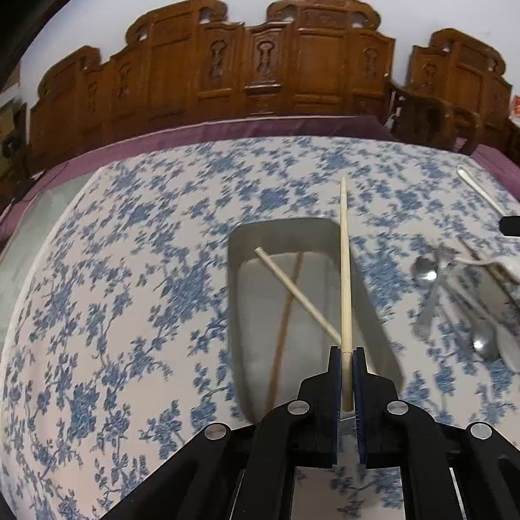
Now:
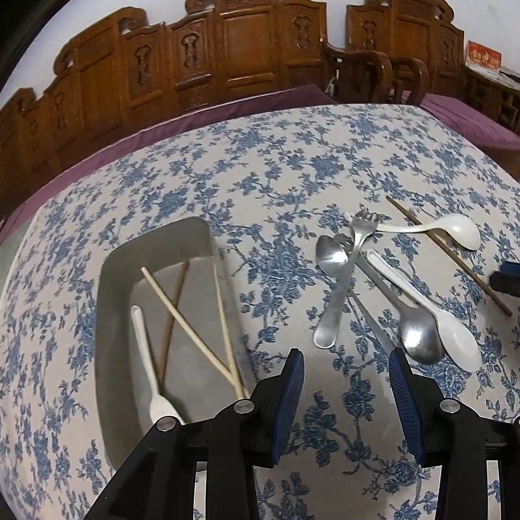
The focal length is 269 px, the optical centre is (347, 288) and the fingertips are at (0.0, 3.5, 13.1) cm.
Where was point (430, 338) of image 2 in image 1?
[491, 343]
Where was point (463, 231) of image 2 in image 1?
[512, 268]
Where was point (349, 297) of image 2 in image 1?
[436, 306]
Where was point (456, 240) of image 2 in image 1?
[508, 274]
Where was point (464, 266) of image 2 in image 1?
[510, 297]
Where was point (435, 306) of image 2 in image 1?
[495, 322]
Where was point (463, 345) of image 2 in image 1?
[511, 352]
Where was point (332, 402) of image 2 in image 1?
[426, 379]
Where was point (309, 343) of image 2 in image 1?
[410, 335]
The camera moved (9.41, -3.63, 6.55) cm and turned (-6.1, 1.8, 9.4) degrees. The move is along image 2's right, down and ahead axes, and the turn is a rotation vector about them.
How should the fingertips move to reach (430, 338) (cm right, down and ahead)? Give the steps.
Same point in image 1: (491, 343)
Lens distortion: too large to triangulate
Estimated depth ≈ 22.2 cm
Right of the camera ≈ 7.2 cm
Down from the camera ≈ 4.3 cm
Offset = (right, down, depth) - fingertips = (7.2, 4.3, 22.2) - (0.0, 3.5, 13.1) = (7.2, 0.8, 9.1) cm
Between the fingers? no
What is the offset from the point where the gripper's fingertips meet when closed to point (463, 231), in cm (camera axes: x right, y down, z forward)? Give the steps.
Same point in image 1: (512, 268)
Lens distortion: too large to triangulate
Estimated depth ≈ 28.6 cm
Right of the camera ≈ 13.4 cm
Down from the camera ≈ -6.7 cm
Offset = (right, down, depth) - fingertips = (13.4, -6.7, 28.6) - (0.0, 3.5, 13.1) = (13.4, -10.2, 15.5) cm
Between the fingers? no
